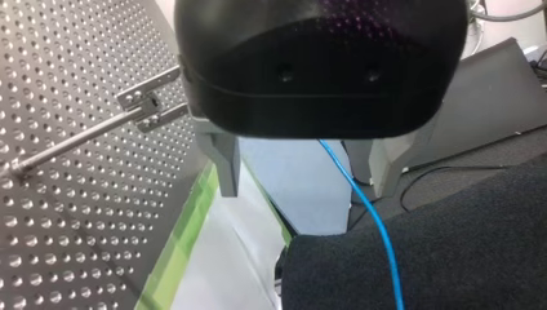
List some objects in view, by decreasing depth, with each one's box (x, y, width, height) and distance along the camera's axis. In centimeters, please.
gray panel: [410, 39, 137, 128]; 117.7 cm
gray panel: [240, 138, 111, 97]; 101.3 cm
green tape: [243, 159, 49, 88]; 88.9 cm
green tape: [135, 163, 83, 147]; 39.7 cm
perforated metal panel: [0, 0, 204, 309]; 33.9 cm
metal rod: [10, 107, 133, 69]; 29.2 cm

